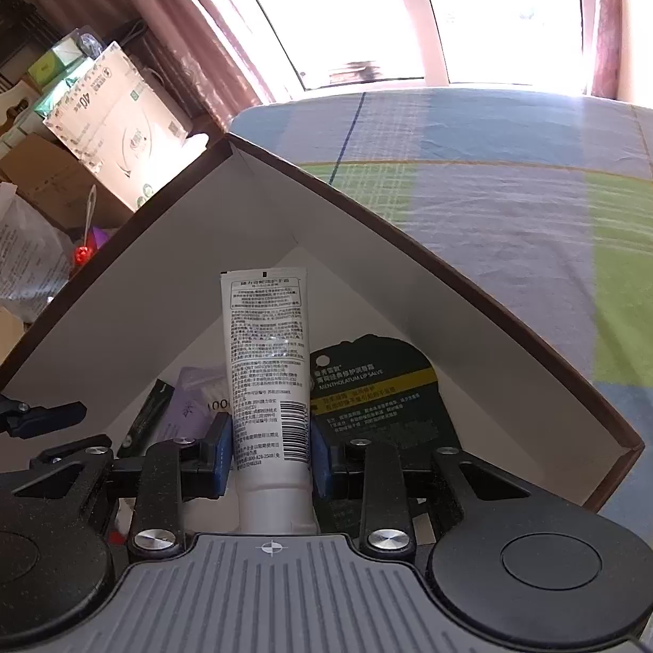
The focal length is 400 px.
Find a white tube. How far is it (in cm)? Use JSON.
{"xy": [267, 355], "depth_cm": 13.4}
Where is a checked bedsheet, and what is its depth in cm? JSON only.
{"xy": [513, 216], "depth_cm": 24.2}
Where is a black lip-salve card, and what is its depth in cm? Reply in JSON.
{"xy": [379, 387], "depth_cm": 21.8}
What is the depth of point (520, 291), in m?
0.221
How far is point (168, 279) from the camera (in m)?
0.257
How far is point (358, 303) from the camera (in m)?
0.264
